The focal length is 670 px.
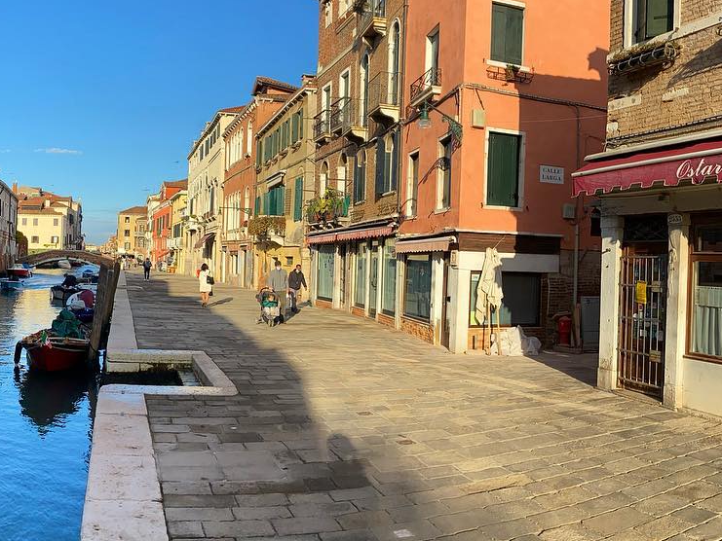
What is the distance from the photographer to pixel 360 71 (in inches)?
813

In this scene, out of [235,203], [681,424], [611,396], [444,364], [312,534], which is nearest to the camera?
[312,534]

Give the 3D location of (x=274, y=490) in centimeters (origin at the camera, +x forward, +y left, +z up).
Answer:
(507, 67, -167)

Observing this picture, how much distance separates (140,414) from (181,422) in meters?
0.46

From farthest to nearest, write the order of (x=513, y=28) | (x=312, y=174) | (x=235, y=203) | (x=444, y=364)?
(x=235, y=203) → (x=312, y=174) → (x=513, y=28) → (x=444, y=364)

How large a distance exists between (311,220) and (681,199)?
17.5m

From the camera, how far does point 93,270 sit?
76.4m

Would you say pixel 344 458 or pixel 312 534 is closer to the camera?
pixel 312 534

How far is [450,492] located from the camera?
5.18 metres

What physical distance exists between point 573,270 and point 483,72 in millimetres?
4688

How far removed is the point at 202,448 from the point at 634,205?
617 cm

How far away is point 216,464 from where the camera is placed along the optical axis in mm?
5590

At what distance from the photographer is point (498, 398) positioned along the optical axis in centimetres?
899

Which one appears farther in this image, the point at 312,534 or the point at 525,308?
the point at 525,308

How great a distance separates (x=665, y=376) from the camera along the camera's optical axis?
8378 millimetres

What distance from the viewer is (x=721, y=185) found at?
24.7ft

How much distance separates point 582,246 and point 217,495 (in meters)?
12.0

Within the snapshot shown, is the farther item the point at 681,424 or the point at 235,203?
the point at 235,203

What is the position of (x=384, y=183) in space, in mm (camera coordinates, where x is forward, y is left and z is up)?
(18918, -620, 2484)

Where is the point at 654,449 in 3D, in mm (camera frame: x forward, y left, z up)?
(6582, -2766, -1692)

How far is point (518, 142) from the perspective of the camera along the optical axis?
48.1ft

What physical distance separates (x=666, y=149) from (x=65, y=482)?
8.74m

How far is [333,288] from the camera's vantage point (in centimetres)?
2337
